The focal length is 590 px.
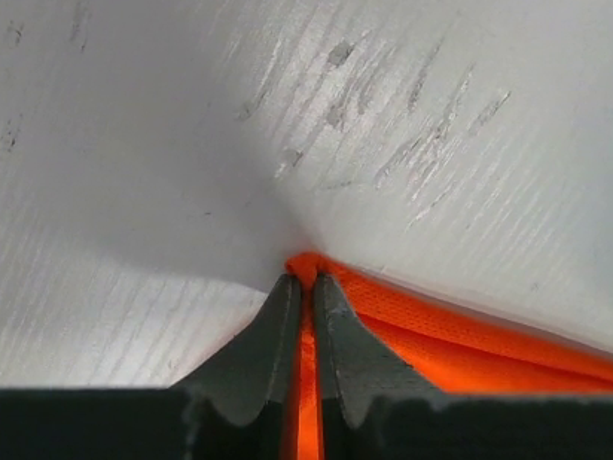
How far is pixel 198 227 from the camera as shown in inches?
5.39

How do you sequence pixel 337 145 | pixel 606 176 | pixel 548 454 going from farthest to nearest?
1. pixel 606 176
2. pixel 337 145
3. pixel 548 454

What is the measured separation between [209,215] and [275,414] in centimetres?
7.3

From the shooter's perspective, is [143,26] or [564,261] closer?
[143,26]

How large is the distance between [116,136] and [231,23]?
3.3 centimetres

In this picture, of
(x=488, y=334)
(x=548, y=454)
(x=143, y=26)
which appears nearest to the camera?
(x=548, y=454)

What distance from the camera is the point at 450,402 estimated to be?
0.110ft

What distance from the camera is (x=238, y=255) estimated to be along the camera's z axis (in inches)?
5.64

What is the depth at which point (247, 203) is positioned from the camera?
0.136m

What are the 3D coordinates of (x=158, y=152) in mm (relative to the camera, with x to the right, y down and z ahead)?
(-32, -17, 125)

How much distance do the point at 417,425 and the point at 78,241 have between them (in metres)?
0.115

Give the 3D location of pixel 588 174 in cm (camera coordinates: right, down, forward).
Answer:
(7.5, -1.5, 15.3)

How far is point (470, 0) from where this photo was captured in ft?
0.399

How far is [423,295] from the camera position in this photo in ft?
0.533

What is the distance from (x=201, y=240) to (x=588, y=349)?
0.443ft

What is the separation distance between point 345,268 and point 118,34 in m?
0.078

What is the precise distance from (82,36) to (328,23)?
4.8 cm

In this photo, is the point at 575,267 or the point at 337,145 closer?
the point at 337,145

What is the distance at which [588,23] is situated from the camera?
0.426ft

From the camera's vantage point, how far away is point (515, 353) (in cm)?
18.1

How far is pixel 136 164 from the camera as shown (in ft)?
0.412

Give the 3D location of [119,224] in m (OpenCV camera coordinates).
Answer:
(-0.042, -0.001, 0.132)
